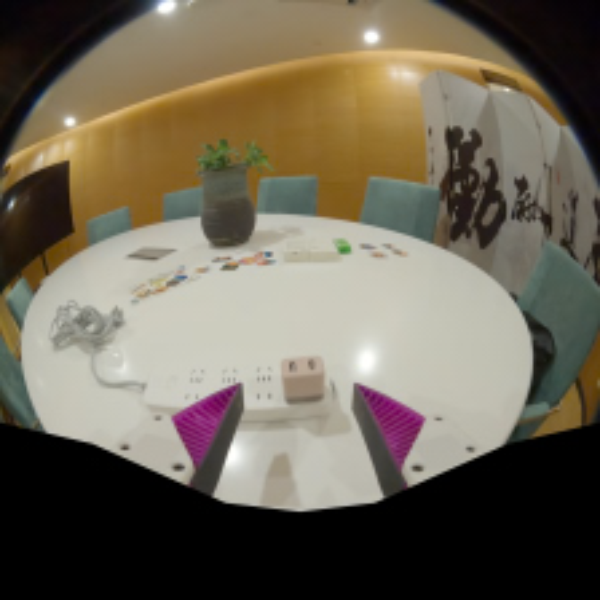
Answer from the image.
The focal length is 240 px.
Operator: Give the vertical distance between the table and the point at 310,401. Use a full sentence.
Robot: Measured up from the table, the point at 310,401 is at 1.2 inches.
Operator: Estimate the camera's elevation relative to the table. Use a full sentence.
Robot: The lens's height over the table is 9.3 inches.
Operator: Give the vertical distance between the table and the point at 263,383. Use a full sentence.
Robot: Relative to the table, the height of the point at 263,383 is 1.1 inches.
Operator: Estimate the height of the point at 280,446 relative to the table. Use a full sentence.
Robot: Relative to the table, the height of the point at 280,446 is 0.0 inches.
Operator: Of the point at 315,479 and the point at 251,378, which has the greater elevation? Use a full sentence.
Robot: Of the point at 315,479 and the point at 251,378, the point at 251,378 is higher.
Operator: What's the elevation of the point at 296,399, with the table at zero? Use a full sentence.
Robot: Relative to the table, the height of the point at 296,399 is 1.3 inches.
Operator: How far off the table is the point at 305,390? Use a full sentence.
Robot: The point at 305,390 is 2.0 inches above the table.
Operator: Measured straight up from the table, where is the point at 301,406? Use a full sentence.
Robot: Measured up from the table, the point at 301,406 is at 1.1 inches.
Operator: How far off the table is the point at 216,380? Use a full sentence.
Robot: Relative to the table, the height of the point at 216,380 is 1.2 inches.
